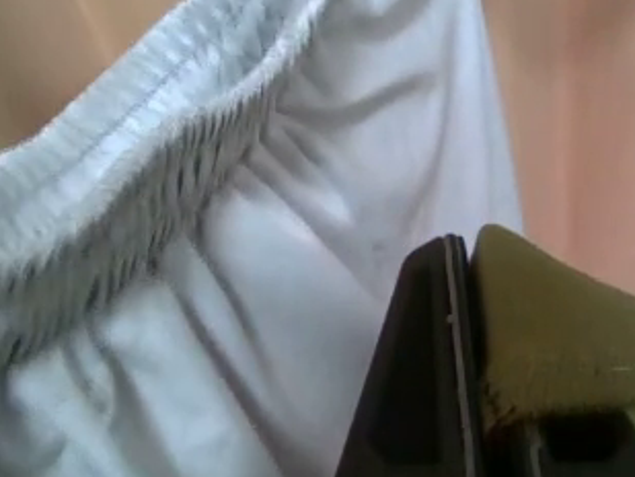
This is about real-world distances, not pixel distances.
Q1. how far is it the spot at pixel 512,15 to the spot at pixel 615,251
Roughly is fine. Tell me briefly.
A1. Roughly 10 in.

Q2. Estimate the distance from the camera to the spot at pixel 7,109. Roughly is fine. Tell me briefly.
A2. About 17 in from the camera.

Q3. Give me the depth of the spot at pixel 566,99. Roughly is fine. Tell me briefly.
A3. 20 in, roughly.

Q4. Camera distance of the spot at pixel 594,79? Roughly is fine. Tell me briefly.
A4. 20 in.

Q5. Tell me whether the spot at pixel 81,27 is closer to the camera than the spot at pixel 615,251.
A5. Yes

